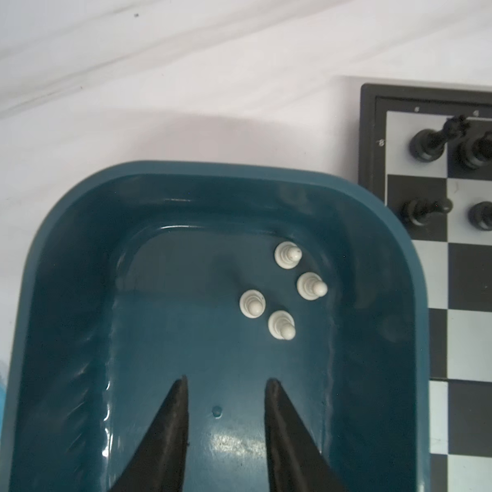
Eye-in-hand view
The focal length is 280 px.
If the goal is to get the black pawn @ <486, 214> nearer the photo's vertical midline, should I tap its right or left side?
Right

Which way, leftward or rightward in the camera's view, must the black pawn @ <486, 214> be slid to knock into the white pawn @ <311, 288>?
Leftward

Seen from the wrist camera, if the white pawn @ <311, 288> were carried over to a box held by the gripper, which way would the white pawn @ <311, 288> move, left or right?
Left

